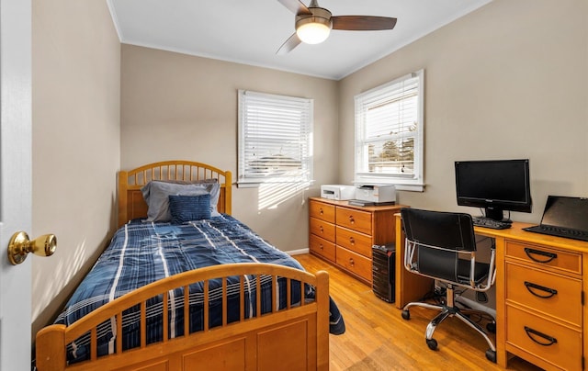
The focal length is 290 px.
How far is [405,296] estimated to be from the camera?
2.47m

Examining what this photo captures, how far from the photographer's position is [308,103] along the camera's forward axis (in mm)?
3969

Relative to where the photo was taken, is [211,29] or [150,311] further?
[211,29]

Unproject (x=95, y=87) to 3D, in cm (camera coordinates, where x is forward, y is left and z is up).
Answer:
(195, 135, 67)

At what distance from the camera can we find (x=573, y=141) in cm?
185

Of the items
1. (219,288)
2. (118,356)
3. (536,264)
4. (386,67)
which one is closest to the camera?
(118,356)

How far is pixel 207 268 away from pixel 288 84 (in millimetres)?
3206

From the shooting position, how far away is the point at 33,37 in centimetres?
102

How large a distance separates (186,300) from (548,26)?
9.17ft

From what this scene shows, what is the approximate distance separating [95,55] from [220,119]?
161cm

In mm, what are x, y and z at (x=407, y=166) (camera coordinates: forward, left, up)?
(3105, -1230, 204)

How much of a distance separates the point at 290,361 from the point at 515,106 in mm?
2343

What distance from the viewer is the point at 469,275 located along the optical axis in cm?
191

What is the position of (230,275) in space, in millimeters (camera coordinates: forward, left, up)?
(1209, 269, -378)

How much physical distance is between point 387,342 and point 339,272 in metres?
1.35

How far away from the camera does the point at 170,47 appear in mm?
3184

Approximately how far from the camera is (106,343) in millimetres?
1026

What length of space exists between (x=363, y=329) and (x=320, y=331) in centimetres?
95

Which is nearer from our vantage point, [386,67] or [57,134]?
[57,134]

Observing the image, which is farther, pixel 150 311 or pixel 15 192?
pixel 150 311

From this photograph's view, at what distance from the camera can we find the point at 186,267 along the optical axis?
58.1 inches

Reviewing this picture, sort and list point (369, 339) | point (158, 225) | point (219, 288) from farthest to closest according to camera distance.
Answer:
point (158, 225), point (369, 339), point (219, 288)

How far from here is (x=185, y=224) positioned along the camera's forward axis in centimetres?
260
